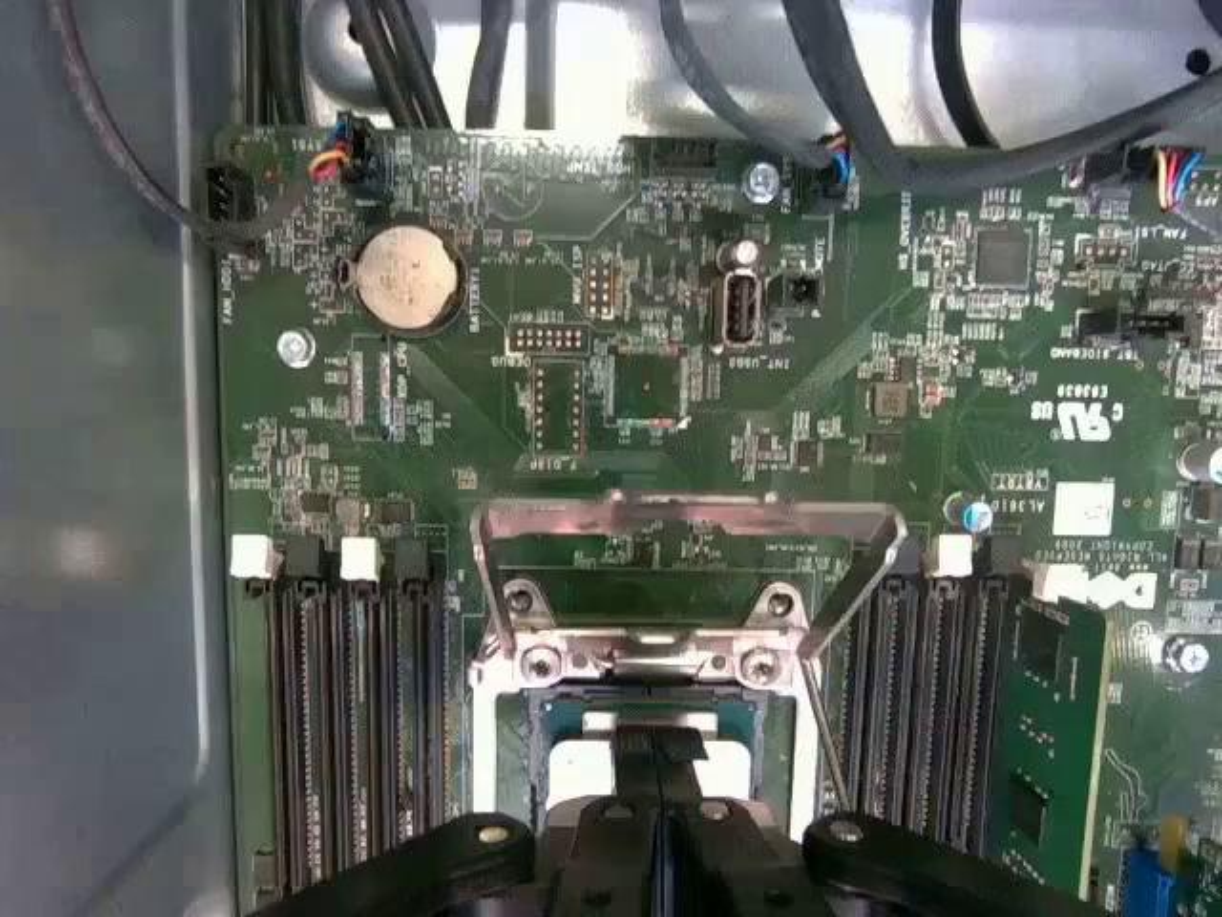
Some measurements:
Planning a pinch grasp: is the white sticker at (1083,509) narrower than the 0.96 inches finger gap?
Yes

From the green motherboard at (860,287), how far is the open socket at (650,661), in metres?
About 0.09 metres, straight-line.

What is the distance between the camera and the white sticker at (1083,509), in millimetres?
That's 165 millimetres.

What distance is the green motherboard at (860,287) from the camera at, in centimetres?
16 centimetres or so.

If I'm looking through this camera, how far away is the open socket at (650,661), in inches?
Roughly 6 inches.

